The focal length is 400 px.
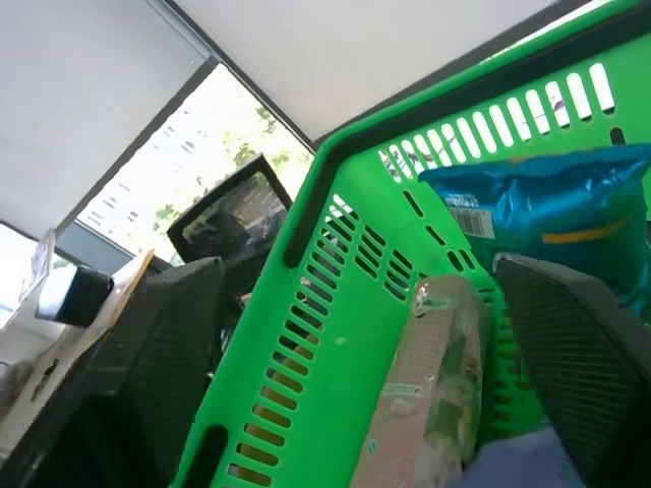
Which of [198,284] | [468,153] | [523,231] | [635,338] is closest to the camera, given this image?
[635,338]

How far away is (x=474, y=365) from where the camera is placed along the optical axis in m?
0.282

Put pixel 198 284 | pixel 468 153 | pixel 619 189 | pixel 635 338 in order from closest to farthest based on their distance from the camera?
1. pixel 635 338
2. pixel 198 284
3. pixel 619 189
4. pixel 468 153

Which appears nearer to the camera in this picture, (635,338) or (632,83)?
(635,338)

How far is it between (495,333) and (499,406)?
2.32 inches

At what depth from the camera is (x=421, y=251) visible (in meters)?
0.377

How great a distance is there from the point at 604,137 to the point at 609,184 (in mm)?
66

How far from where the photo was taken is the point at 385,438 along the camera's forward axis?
266 millimetres

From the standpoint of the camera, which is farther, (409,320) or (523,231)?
(409,320)

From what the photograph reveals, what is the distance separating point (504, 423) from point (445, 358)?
0.060 meters

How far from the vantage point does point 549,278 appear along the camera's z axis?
7.9 centimetres

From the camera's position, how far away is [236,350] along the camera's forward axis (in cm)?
24.8

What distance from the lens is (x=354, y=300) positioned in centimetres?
32.5

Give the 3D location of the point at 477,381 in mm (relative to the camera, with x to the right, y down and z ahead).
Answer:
(105, 95, 277)

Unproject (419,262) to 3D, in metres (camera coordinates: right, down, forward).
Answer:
(0.087, 0.016, 0.378)

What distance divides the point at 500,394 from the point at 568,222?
139 mm

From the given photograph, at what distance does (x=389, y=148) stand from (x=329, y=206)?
0.069 meters

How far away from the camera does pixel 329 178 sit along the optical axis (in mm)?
327

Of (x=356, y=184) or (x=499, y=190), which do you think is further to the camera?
(x=356, y=184)

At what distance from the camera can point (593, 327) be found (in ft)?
0.220

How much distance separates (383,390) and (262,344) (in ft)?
0.328

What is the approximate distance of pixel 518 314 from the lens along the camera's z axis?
0.319 feet

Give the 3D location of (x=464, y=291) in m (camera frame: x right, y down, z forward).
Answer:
(0.109, 0.036, 0.318)
